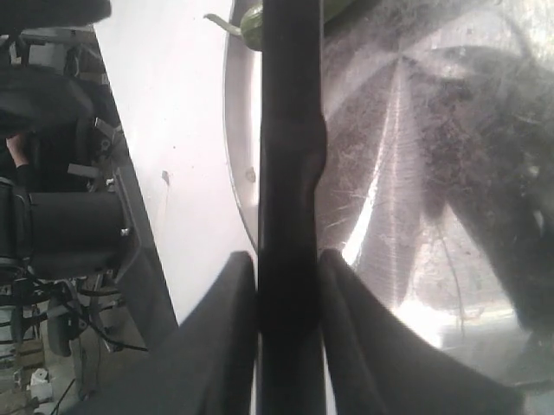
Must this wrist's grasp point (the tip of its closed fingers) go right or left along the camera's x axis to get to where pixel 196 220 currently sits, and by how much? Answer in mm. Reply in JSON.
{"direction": "left", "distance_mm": 66}

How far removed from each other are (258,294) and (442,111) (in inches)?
4.46

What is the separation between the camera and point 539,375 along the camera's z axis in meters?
0.140

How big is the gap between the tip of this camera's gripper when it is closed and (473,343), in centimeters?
8.3

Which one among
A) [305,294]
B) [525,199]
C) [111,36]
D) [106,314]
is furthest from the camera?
[106,314]

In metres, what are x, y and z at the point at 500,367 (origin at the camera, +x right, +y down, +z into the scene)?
(0.078, 0.062, 0.150)

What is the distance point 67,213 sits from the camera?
1.391 feet

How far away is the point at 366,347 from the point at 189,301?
0.307 meters

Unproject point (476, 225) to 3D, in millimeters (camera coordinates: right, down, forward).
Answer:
(74, 13, 158)

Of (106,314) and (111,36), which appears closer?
(111,36)

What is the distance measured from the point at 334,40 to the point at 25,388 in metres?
4.235

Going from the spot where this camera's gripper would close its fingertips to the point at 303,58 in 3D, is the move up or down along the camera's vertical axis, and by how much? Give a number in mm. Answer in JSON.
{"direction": "up", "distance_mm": 70}

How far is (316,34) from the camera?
0.394ft

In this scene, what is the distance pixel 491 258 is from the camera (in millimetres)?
154

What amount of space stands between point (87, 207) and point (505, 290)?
0.396 m

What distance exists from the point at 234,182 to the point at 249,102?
0.052 m

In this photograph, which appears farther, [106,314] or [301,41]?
[106,314]

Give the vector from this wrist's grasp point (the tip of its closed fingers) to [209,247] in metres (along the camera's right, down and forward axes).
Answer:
(-0.054, 0.012, 0.211)

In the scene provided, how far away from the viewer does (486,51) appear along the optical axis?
155mm

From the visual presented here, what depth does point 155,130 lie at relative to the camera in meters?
0.432

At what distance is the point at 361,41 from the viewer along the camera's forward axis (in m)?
0.206

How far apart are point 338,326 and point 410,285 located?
0.359 ft

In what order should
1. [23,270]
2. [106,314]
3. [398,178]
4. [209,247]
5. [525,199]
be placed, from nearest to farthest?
[525,199] → [398,178] → [209,247] → [23,270] → [106,314]

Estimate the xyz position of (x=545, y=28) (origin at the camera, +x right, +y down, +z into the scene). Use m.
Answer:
(0.087, -0.052, 0.139)

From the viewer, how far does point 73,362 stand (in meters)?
3.364

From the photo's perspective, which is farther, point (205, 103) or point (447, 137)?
point (205, 103)

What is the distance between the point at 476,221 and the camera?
0.520 ft
